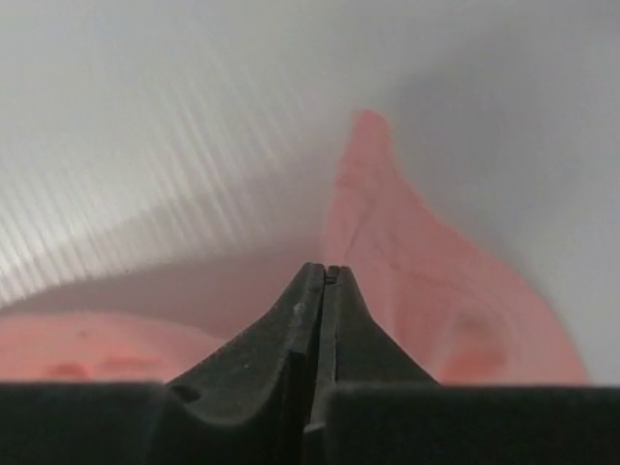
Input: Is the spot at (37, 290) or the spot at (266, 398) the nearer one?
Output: spot at (266, 398)
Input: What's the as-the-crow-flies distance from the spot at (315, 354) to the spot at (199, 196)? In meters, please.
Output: 0.120
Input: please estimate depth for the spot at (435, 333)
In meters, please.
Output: 0.215
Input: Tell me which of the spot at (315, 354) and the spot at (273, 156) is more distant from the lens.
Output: spot at (273, 156)
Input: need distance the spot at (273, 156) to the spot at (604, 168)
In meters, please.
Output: 0.117
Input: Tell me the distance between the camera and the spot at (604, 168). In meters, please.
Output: 0.217
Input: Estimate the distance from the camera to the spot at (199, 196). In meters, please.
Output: 0.204
